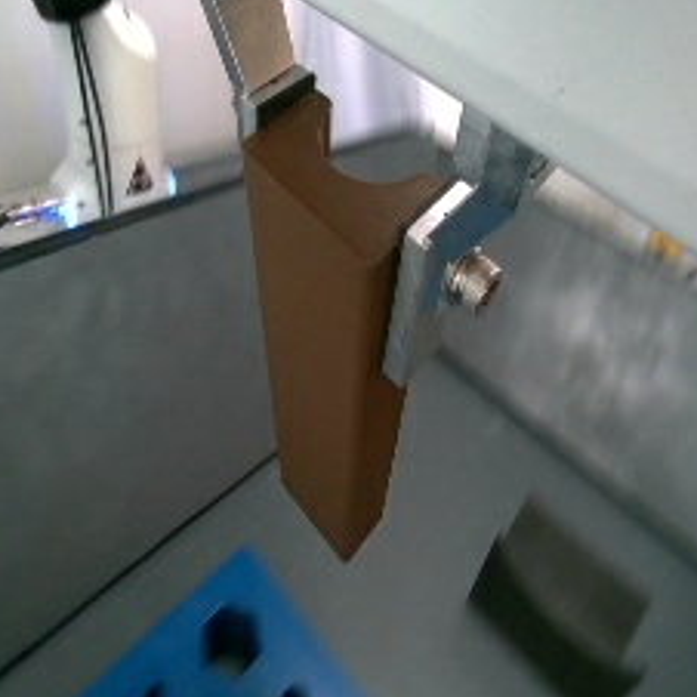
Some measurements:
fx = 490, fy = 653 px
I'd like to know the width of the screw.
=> 1.1 cm.
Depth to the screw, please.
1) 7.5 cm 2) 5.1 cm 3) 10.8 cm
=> 3
